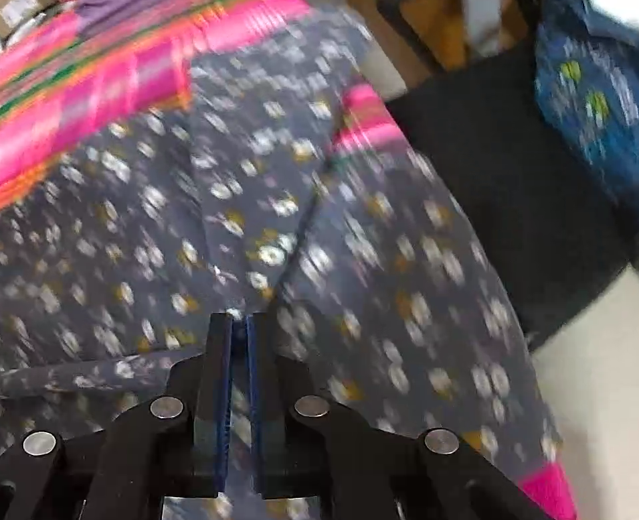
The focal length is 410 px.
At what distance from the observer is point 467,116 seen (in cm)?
59.0

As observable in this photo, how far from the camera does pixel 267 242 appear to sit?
158 mm

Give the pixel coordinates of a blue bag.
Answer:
[633, 92]

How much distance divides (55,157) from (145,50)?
12.8cm

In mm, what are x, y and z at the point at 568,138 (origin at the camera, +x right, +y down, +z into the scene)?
(370, -160, 504)

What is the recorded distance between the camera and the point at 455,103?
1.996ft

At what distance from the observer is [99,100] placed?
0.900 feet

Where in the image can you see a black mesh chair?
(480, 159)

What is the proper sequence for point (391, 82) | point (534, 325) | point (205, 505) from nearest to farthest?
point (205, 505)
point (534, 325)
point (391, 82)

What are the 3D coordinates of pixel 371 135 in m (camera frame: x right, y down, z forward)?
(0.026, -0.059, 0.193)

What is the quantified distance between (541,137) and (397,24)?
0.289m

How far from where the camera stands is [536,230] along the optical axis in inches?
18.70

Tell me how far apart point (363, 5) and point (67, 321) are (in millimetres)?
1645

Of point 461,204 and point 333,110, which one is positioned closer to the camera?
point 333,110

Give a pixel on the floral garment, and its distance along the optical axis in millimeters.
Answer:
(145, 260), 170 millimeters

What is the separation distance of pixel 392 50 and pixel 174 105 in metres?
1.285

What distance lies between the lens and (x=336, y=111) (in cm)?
19.7

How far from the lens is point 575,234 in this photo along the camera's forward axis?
18.13 inches

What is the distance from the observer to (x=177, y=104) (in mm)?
243

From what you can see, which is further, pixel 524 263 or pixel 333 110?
pixel 524 263
